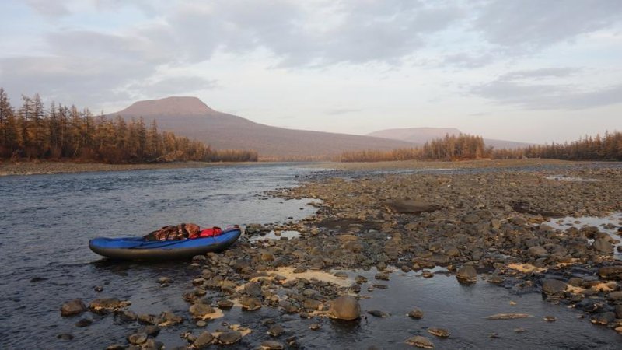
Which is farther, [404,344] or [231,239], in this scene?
[231,239]

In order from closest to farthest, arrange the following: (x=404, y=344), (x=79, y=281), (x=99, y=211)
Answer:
(x=404, y=344) < (x=79, y=281) < (x=99, y=211)

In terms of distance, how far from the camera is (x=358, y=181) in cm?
4497

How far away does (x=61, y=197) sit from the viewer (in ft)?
108

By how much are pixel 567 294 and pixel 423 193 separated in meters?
20.8

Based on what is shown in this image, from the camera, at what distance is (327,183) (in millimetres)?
43188

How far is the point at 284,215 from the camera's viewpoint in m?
23.8

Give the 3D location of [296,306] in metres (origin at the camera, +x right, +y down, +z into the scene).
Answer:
(-0.36, 3.27, 9.60)

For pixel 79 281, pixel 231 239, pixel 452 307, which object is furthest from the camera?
pixel 231 239

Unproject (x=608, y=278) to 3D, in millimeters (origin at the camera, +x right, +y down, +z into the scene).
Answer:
(8264, 2863, 10680)

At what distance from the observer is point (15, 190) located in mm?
38125

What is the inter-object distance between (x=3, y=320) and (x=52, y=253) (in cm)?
671

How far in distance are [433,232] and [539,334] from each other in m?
8.88

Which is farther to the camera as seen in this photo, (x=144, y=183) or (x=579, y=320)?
(x=144, y=183)

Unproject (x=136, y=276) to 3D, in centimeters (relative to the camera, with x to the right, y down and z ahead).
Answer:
(-569, 331, 1254)

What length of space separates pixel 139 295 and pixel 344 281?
19.1 ft

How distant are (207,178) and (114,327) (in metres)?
54.6

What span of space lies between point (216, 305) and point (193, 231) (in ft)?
18.6

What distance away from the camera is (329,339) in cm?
801

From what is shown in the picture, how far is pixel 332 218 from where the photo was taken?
21.4 m

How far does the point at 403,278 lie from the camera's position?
1162 centimetres

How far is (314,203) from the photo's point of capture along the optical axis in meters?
28.3

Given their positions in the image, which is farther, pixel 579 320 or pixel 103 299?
pixel 103 299
